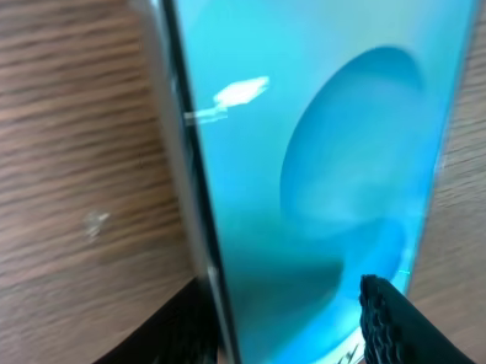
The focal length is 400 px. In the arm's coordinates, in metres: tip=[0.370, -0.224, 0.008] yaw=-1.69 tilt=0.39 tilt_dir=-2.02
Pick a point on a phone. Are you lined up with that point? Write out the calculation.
Phone: at (309, 25)
Going straight down, the gripper lands at: (283, 273)
Offset right in the image ≈ 0.008 m
Offset up in the image ≈ 0.060 m
Image right, in the arm's axes = (cos(yaw), sin(yaw)) = (cos(-1.69), sin(-1.69)) = (-0.119, -0.993)
Image up, in the arm's axes = (-sin(yaw), cos(yaw)) = (0.993, -0.119)
Move = offset right · image right + offset up · image up = 0.008 · (-0.119, -0.993) + 0.060 · (0.993, -0.119) = (0.059, -0.015) m
Goal = tip + move = (0.370, -0.224) + (0.059, -0.015) = (0.429, -0.239) m
Distance to move = √(0.059² + (-0.015)²) = 0.061 m
Lined up (within 0.02 m)? 0.061 ≥ 0.02, so no
